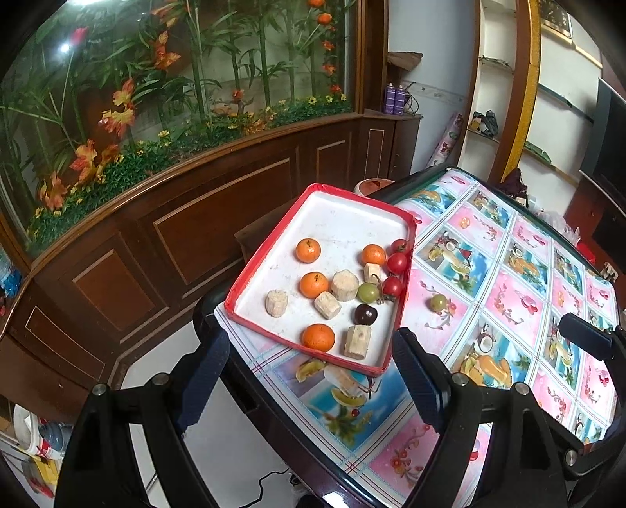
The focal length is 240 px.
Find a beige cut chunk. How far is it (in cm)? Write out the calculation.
Position in the image: (277, 299)
Endpoints: (276, 290), (276, 317)
Size in pixels = 317 − 290 = 27 px
Real size ≈ 3.2 cm
Distance from the camera = focal length × real size ÷ size in pixels = 240 × 3.2 ÷ 27 = 28.4 cm
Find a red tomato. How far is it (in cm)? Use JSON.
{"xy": [392, 286], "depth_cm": 29.5}
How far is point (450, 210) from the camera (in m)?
0.46
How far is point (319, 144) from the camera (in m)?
1.12
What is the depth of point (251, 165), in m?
0.92
